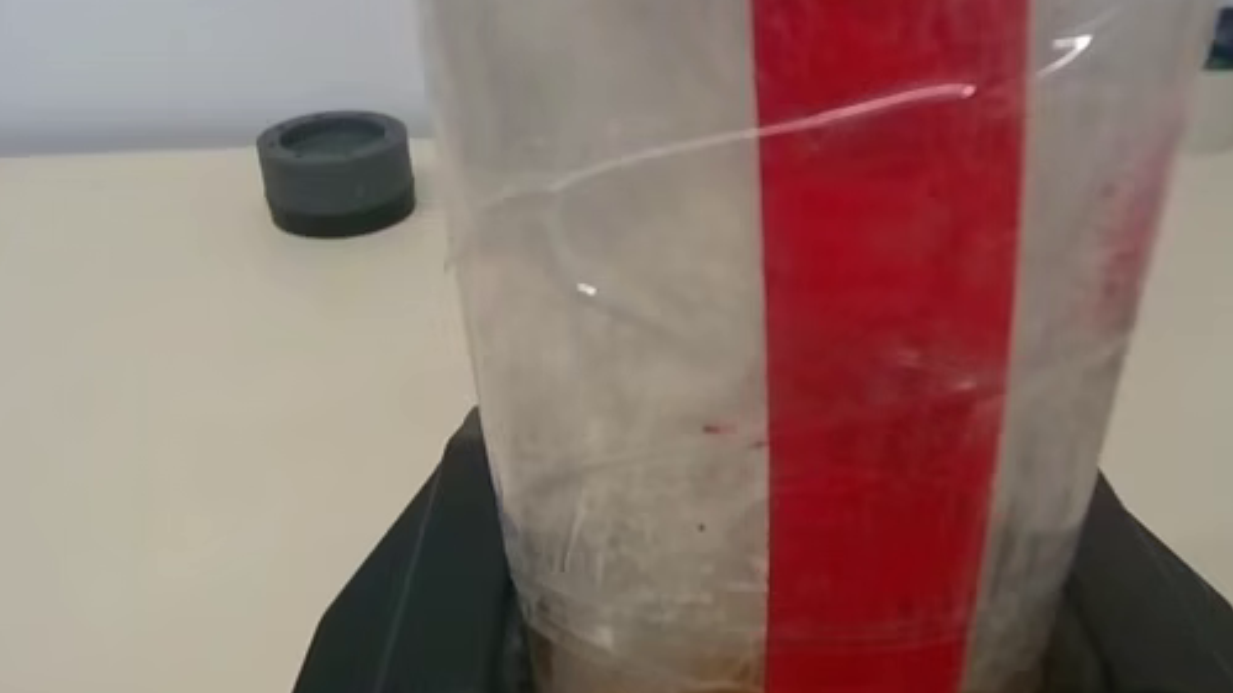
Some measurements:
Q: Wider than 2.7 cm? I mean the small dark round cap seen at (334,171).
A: Yes.
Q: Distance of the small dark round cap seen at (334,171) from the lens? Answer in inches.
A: 16.8
